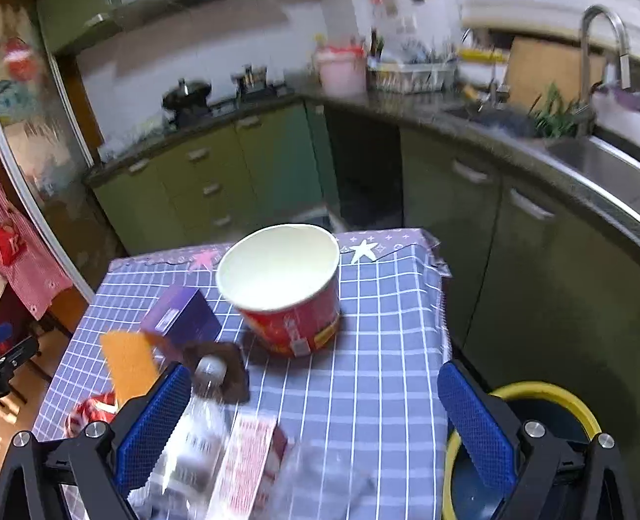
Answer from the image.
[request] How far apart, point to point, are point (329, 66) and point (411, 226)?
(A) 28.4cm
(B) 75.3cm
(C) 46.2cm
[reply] (B) 75.3cm
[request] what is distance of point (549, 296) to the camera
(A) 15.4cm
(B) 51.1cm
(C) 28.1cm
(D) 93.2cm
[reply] (B) 51.1cm
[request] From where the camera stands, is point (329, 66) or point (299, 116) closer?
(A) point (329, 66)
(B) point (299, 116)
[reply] (A) point (329, 66)
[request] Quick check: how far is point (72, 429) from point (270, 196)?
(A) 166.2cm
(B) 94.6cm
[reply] (A) 166.2cm
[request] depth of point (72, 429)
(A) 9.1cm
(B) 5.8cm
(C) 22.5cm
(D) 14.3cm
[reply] (C) 22.5cm
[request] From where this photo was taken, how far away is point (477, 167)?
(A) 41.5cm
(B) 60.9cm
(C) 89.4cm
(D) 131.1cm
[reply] (B) 60.9cm
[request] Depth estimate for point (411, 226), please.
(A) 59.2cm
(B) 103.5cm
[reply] (B) 103.5cm
